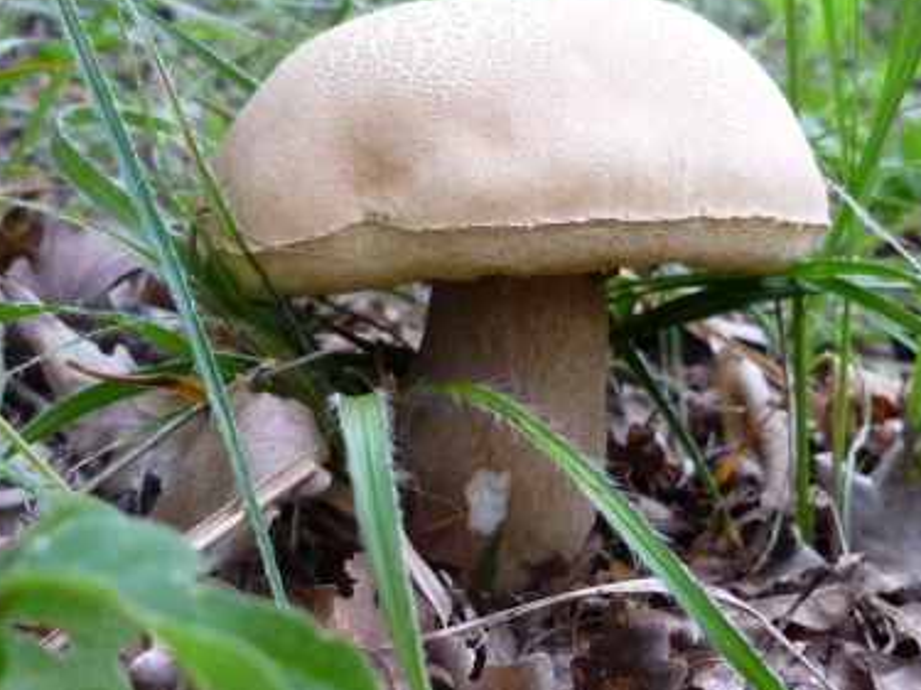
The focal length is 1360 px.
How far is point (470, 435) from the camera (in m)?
0.319
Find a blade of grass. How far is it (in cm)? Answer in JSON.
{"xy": [143, 219], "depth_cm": 22.9}
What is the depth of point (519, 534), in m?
0.317
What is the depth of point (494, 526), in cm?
31.6
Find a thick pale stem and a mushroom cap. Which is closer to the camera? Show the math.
Thick pale stem: at (480, 445), depth: about 31.8 cm
Mushroom cap: at (514, 146), depth: about 25.7 cm
Compare the depths: 25.7 < 31.8
Closer: mushroom cap
